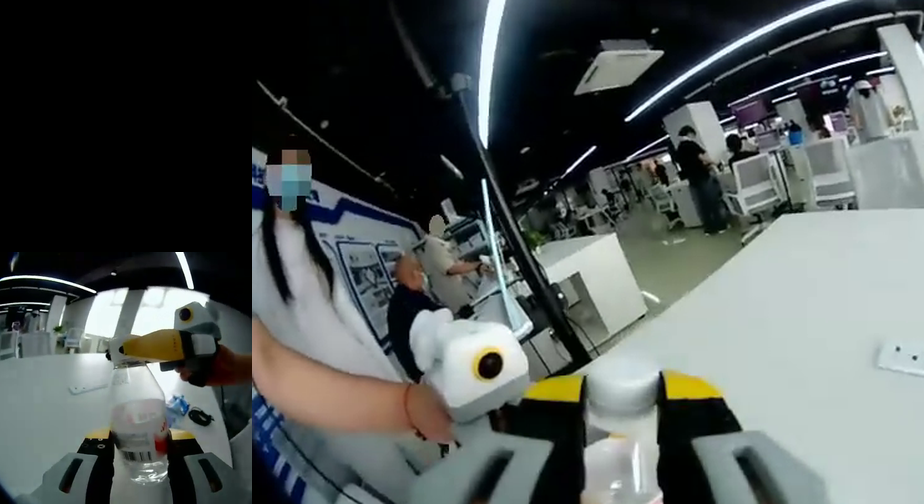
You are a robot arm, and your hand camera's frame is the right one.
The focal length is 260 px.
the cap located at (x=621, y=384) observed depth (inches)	3.9
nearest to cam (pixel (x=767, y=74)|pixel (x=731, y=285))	pixel (x=731, y=285)
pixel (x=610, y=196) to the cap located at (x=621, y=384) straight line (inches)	208.7
